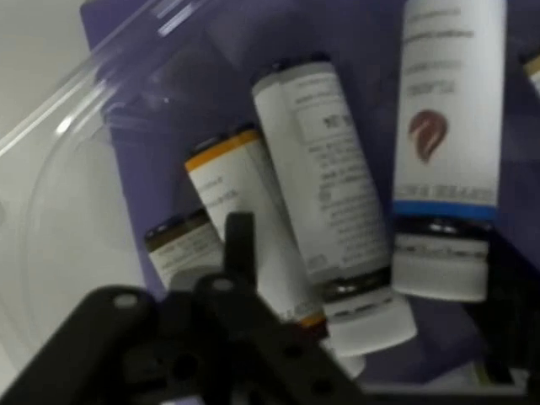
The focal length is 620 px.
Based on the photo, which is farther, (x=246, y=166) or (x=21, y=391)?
(x=246, y=166)

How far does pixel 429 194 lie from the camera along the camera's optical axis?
148 millimetres

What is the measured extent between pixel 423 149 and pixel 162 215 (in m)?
0.093

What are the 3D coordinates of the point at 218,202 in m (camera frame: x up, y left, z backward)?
(0.000, 0.014, -0.168)

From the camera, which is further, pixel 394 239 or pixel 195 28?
pixel 195 28

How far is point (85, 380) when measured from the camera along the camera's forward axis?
0.309 feet

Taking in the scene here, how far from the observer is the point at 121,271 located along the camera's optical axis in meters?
0.215

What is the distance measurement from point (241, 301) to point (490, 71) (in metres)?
0.078

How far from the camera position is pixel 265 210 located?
0.165 meters

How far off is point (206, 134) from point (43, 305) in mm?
97

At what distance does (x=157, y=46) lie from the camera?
19.6 cm

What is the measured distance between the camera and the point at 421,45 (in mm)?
147

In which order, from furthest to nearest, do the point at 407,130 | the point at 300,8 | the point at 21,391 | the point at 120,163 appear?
the point at 120,163
the point at 300,8
the point at 407,130
the point at 21,391

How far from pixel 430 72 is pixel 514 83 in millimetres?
31

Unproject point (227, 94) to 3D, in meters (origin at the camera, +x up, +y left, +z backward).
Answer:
(0.033, 0.013, -0.189)

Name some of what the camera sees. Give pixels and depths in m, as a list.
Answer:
- blue-banded bottle [449, 94]: 0.145 m
- orange-banded bottle [253, 192]: 0.165 m
- white-labelled bottle [324, 172]: 0.157 m
- brown-banded bottle [187, 250]: 0.175 m

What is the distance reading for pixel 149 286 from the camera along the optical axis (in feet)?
0.688

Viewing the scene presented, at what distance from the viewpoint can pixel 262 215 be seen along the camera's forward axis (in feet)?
0.542
